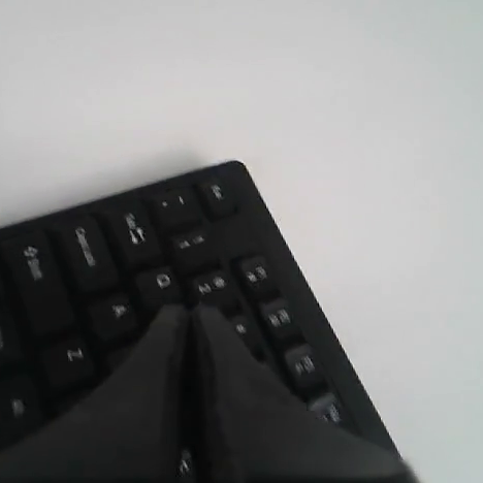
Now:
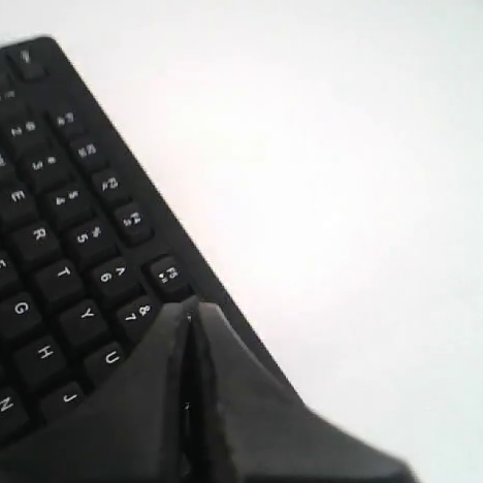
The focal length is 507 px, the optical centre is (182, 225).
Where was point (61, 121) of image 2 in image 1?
[253, 278]
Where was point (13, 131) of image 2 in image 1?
[202, 290]
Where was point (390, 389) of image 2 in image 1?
out of view
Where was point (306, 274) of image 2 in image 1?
out of view
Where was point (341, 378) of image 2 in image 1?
out of view
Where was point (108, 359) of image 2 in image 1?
out of view
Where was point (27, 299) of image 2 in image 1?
out of view
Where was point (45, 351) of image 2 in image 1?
out of view
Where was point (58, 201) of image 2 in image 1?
hidden
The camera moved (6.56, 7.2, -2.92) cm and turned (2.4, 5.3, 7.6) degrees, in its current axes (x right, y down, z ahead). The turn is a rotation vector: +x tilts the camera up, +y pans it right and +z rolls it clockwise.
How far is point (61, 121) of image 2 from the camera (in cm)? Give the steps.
In image 1: (253, 278)
Lens distortion: small
Without the rotation = (253, 278) rotated by (-2.4, -5.3, -7.6) degrees = (214, 292)
Disparity in y = 292 − 121 = 171 px
Pixels from centre = 292 − 225 = 67 px
Depth = (focal length × move down − pixels from centre × move ahead) ÷ disparity = (507 × 7.2 − 67 × (-2.92)) ÷ 171 = (3650.4 − (-195.64)) ÷ 171 = 3846.04 ÷ 171 = 22.5 cm
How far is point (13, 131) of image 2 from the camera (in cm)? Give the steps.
In image 1: (202, 290)
Lens distortion: small
Without the rotation = (202, 290) rotated by (-2.4, -5.3, -7.6) degrees = (165, 312)
Disparity in y = 312 − 131 = 181 px
Pixels from centre = 312 − 225 = 87 px
Depth = (focal length × move down − pixels from centre × move ahead) ÷ disparity = (507 × 7.2 − 87 × (-2.92)) ÷ 181 = (3650.4 − (-254.04)) ÷ 181 = 3904.44 ÷ 181 = 21.6 cm
